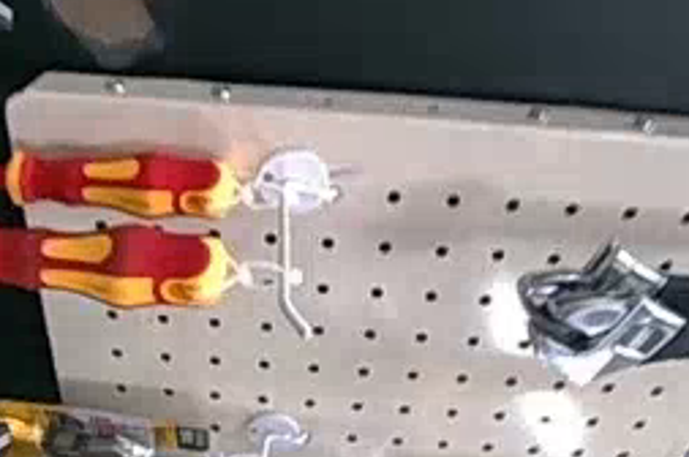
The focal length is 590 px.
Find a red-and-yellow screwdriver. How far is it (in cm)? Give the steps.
Location: (148, 183)
Edge pixels: (18, 202), (19, 151)
Size in the image = sqrt((19 - 18)^2 + (202 - 151)^2) = 51 px
Actual size: about 2.3 cm
Depth = focal length * actual size / size in the image = 590 * 2.3 / 51 = 26.6 cm
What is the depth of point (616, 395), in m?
0.35
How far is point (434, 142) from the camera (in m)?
0.27
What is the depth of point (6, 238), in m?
0.22
